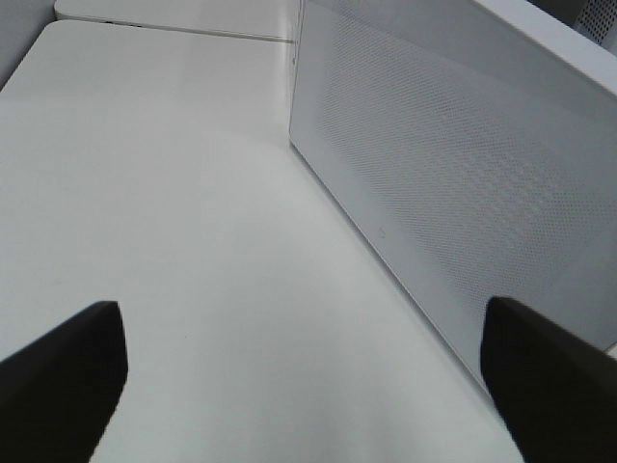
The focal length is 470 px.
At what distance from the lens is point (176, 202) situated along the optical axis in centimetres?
47.4

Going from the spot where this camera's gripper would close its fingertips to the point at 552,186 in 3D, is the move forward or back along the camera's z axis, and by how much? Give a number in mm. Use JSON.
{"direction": "forward", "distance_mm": 139}

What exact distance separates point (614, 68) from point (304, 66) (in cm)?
28.1

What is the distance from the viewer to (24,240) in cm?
42.9

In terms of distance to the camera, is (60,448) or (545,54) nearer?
(60,448)

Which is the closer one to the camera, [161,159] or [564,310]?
[564,310]

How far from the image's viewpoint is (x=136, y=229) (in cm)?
44.9

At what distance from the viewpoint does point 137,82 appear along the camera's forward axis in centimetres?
59.1

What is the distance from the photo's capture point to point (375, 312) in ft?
1.36

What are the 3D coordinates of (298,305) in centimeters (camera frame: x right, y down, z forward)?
(-0.7, 8.2, 41.3)

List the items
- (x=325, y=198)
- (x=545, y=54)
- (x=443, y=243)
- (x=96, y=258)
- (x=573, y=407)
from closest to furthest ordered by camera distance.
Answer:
(x=573, y=407), (x=545, y=54), (x=443, y=243), (x=96, y=258), (x=325, y=198)

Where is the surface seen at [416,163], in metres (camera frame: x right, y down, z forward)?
(0.082, -0.035, 0.355)

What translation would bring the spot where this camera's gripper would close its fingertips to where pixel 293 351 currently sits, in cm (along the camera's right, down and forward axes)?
(-1.1, 8.2, 26.5)

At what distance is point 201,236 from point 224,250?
2.6cm

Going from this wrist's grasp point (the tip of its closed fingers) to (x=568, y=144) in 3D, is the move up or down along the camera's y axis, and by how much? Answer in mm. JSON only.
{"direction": "up", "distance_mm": 65}

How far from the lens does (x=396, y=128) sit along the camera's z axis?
36.2 cm

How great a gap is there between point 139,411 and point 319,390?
13.2 cm

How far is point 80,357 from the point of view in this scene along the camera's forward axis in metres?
0.10

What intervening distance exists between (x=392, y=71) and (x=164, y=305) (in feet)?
0.86

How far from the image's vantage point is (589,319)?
266mm

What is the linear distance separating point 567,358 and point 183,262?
0.38m

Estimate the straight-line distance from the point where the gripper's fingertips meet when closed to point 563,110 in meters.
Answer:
0.19

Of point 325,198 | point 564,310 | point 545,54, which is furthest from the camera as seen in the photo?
point 325,198

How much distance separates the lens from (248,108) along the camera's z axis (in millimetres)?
578

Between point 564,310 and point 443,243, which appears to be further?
point 443,243

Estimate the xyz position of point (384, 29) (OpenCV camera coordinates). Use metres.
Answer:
(0.055, -0.128, 0.339)

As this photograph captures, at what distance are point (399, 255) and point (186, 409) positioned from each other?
0.21 meters
